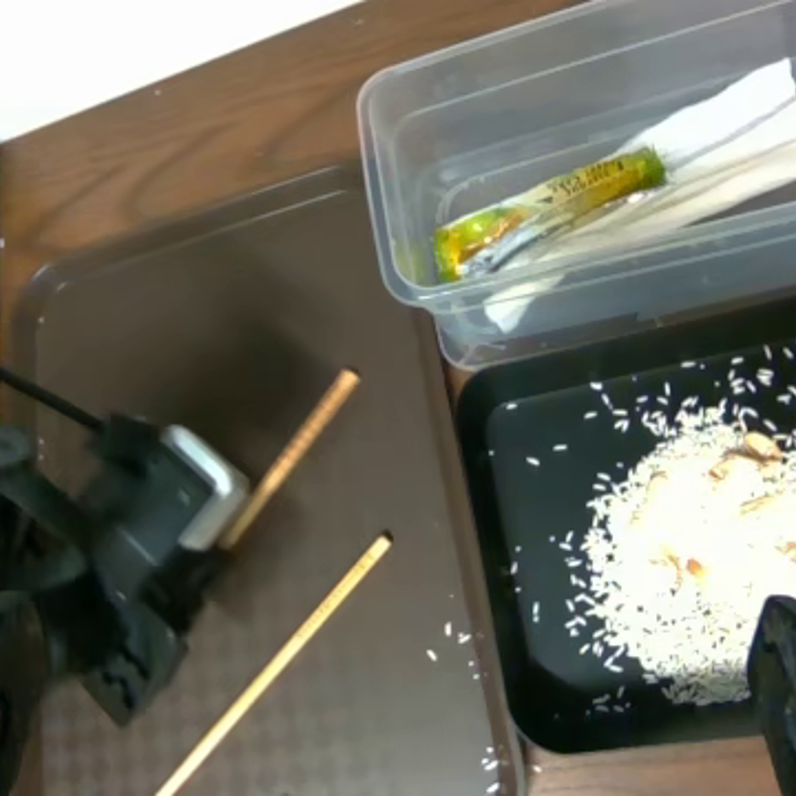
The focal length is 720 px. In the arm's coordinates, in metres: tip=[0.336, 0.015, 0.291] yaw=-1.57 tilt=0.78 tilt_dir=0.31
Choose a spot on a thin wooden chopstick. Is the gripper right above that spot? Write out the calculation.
Thin wooden chopstick: pixel (376, 551)
Spot straight below the gripper: (558, 629)
Gap right in the picture: about -0.097 m
Gap up in the picture: about 0.040 m
Picture right, in the arm's axes = (cos(yaw), sin(yaw)) = (cos(-1.57), sin(-1.57)) = (0.001, -1.000)
Picture up, in the arm's axes = (-sin(yaw), cos(yaw)) = (1.000, 0.001)
Move = gap right * picture right + gap up * picture up = -0.097 * (0.001, -1.000) + 0.040 * (1.000, 0.001) = (0.040, 0.097) m
New position = tip + move = (0.336, 0.015) + (0.040, 0.097) = (0.376, 0.112) m
Length of the move = sqrt(0.040^2 + 0.097^2) = 0.105 m
Lined up (within 0.02 m)? 0.105 >= 0.02, so no
